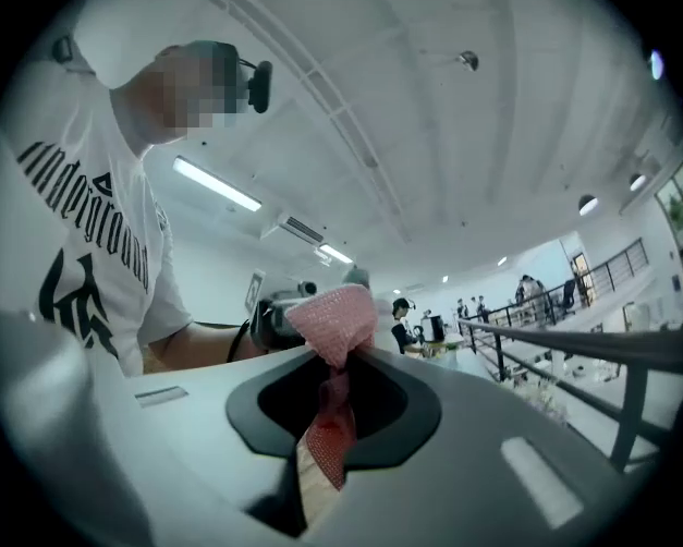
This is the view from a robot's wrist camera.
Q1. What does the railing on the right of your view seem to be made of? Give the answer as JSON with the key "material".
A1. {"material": "metal"}

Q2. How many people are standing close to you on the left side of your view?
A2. Just one person

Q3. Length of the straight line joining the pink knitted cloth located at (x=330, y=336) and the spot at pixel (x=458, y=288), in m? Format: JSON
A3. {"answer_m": 4.66}

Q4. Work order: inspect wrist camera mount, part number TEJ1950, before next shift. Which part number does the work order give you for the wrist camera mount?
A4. The part number for the wrist camera mount is TEJ1950.

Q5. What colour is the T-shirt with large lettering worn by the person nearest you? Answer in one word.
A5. White

